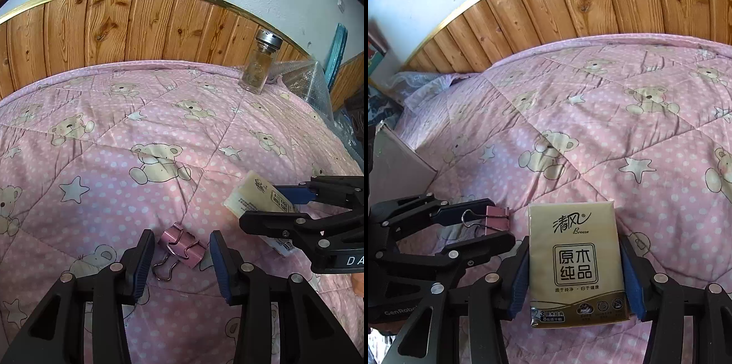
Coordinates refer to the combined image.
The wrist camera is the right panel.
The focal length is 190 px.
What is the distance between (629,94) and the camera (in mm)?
194

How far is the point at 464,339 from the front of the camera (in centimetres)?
11.5

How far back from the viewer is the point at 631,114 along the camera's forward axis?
0.569 ft

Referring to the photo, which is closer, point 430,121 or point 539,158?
point 539,158

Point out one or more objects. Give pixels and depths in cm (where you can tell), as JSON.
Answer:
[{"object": "clip", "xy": [494, 218], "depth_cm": 15.6}, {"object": "grey cardboard box", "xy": [402, 168]}]

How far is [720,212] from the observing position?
9.4 cm

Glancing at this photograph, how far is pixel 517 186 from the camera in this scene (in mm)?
179

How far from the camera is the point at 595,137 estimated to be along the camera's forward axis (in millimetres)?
175

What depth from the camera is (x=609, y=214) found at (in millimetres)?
108

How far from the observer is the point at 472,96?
38.2cm

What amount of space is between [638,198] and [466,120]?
0.314 meters

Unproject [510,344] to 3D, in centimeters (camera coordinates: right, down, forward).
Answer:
(-3.4, 11.9, 10.3)

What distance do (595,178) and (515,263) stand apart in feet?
0.302

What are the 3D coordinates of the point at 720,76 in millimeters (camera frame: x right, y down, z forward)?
(232, -156, 158)

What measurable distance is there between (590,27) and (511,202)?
1.234ft

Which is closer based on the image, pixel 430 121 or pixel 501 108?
pixel 501 108

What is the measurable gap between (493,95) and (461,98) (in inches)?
5.68

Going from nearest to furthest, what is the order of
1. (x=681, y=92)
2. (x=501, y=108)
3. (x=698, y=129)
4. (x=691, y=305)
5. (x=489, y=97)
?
(x=691, y=305)
(x=698, y=129)
(x=681, y=92)
(x=501, y=108)
(x=489, y=97)
